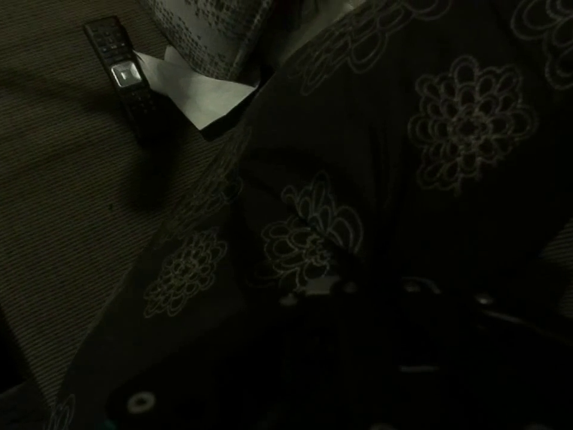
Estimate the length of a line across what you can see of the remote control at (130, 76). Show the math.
Physical span ≈ 4.4 cm
Opposite edges: (113, 85), (141, 72)
Span in the image = √((141 − 113)² + (85 − 72)²) = 31 px
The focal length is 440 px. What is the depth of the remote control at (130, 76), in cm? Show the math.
Depth = focal length × physical span / span in the image = 440 × 4.4 / 31 = 62.5 cm
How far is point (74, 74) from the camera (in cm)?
62.9
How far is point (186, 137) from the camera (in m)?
0.644
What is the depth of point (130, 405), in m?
0.083
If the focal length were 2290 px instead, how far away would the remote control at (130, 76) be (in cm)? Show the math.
Depth = focal length × physical span / span in the image = 2290 × 4.4 / 31 = 325.0 cm
